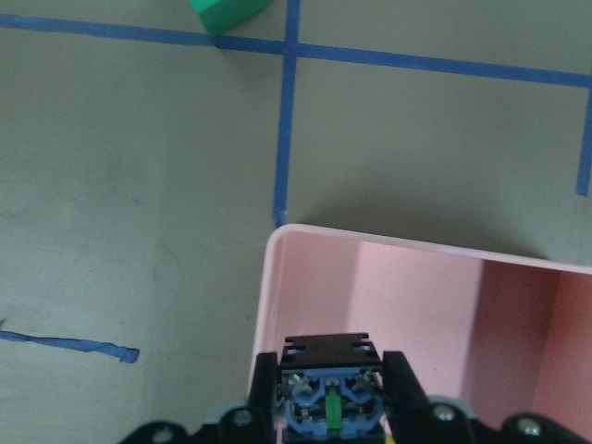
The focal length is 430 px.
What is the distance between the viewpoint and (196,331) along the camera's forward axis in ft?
1.104

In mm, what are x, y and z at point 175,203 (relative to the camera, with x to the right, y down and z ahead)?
(-93, -16, 327)

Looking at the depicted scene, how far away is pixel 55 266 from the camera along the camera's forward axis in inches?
13.02

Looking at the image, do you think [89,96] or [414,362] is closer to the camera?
[89,96]

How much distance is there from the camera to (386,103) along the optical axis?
0.323m

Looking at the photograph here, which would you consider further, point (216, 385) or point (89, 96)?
point (216, 385)

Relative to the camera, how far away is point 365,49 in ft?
1.049

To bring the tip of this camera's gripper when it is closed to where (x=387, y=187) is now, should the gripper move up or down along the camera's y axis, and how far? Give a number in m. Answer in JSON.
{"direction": "up", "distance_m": 0.085}

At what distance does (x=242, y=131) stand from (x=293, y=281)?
0.120 metres

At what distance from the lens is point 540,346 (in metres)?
0.342

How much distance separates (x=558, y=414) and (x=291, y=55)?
33.6cm

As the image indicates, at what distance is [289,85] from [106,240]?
0.183 meters

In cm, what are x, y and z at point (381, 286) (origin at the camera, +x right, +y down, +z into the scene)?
(6.5, 4.9, 33.4)

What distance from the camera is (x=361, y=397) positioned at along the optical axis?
14.0cm

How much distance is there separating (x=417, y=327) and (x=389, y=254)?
2.47 inches

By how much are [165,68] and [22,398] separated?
282 millimetres

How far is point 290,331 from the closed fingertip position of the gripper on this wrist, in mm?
177

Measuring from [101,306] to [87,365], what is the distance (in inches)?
1.95

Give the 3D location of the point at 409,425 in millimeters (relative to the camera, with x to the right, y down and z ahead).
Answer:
(31, 56, 118)

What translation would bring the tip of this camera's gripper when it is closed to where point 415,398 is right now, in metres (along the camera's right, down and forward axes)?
(0.022, -0.008, -0.038)

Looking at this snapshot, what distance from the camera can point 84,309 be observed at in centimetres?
33.4

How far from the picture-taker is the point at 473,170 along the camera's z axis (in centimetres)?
32.9

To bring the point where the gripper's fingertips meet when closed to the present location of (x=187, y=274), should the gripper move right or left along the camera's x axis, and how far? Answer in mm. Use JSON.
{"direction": "left", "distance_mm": 97}

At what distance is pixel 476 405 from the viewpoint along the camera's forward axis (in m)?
0.346
